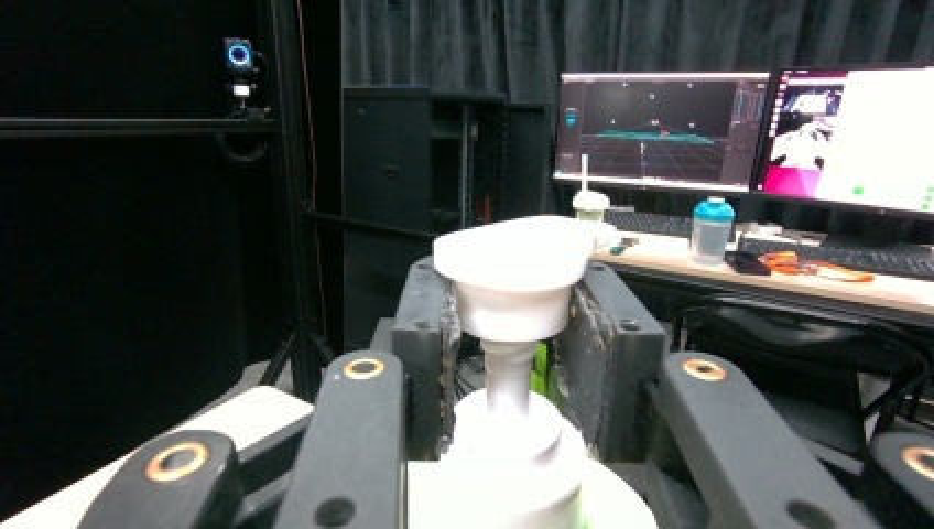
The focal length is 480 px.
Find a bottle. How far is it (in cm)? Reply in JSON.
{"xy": [714, 214], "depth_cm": 111.9}
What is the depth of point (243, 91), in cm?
142.4
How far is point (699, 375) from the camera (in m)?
0.070
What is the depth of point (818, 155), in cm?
127.5
